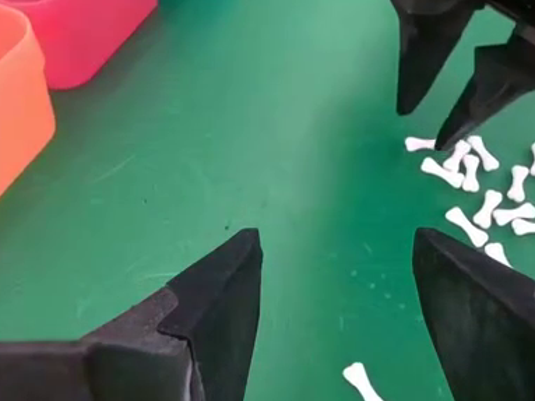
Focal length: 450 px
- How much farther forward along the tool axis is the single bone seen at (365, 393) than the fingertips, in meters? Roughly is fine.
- Approx. 0.05 meters.
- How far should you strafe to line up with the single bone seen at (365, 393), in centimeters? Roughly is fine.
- 2 centimeters to the right.
